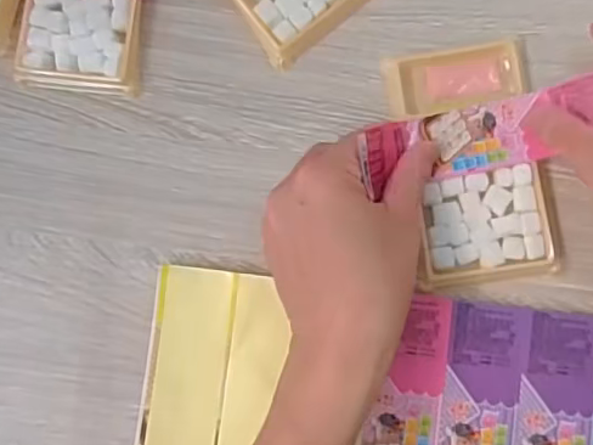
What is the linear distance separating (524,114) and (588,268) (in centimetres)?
9.2

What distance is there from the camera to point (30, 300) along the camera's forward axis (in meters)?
0.407

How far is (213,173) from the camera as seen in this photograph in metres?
0.400

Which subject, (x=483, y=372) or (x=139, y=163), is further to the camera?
(x=139, y=163)

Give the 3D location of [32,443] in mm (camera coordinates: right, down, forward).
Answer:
(-149, 124, 401)

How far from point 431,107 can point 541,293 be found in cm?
12.0

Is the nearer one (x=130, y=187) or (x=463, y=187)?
(x=463, y=187)

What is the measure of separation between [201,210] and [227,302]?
5.6 centimetres

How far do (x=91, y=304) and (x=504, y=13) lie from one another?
0.964ft

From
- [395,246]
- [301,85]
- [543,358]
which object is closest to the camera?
[395,246]

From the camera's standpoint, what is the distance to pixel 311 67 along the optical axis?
1.301 feet

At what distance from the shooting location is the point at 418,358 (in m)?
0.368

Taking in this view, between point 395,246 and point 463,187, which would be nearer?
point 395,246

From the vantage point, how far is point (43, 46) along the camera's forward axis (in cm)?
41.2

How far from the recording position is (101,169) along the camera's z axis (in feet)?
1.351

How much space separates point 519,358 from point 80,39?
311 mm

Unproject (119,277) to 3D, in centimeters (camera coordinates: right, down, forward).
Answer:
(-10.2, 3.1, 40.2)

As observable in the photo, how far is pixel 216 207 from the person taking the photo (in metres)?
0.397

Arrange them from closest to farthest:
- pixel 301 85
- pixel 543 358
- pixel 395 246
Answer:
pixel 395 246, pixel 543 358, pixel 301 85

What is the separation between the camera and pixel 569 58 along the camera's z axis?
370 millimetres

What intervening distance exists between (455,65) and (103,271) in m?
0.237

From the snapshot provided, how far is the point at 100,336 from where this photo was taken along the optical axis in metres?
0.404

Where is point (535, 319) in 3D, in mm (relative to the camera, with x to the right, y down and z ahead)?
(129, 52, 360)
